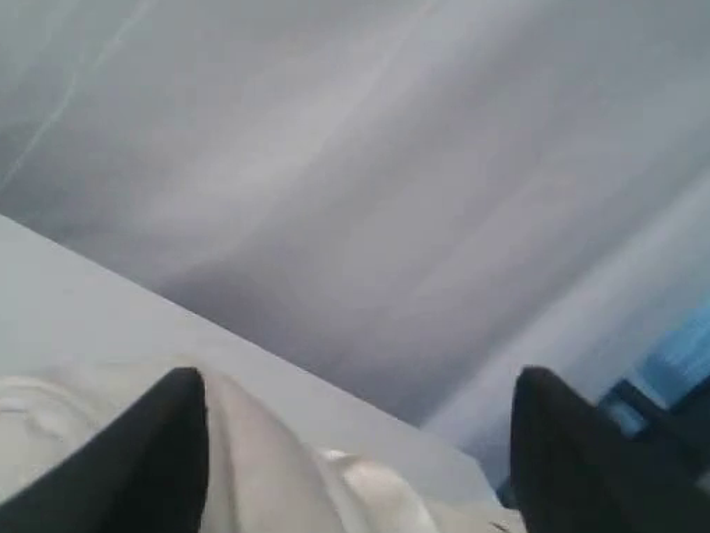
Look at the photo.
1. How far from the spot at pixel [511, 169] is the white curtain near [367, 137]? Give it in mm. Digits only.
171
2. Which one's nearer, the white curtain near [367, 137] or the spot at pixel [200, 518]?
spot at pixel [200, 518]
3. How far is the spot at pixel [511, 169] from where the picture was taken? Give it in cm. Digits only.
72.5
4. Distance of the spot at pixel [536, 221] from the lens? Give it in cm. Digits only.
77.8
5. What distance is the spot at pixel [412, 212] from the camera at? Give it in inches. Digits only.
28.3
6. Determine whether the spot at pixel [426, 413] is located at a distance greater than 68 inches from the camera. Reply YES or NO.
NO
